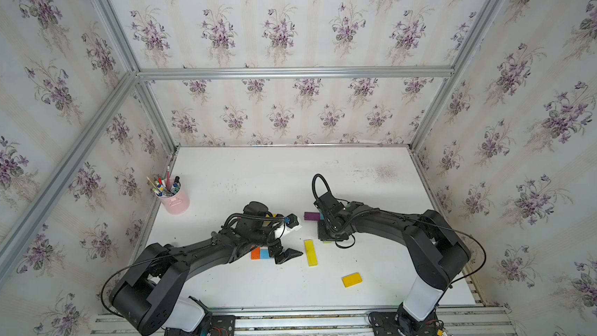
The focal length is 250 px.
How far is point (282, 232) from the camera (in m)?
0.693
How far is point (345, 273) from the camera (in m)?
0.860
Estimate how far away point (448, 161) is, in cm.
105.4
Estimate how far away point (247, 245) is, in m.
0.667
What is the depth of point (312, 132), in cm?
124.2
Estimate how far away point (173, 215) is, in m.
0.997
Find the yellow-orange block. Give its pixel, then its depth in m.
(352, 280), 0.839 m
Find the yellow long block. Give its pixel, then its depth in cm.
(312, 257), 88.4 cm
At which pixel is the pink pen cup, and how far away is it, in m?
(178, 203), 0.948 m
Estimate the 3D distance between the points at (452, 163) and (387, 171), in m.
0.246
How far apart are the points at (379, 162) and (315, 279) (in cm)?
61.7
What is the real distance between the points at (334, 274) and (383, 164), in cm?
56.6
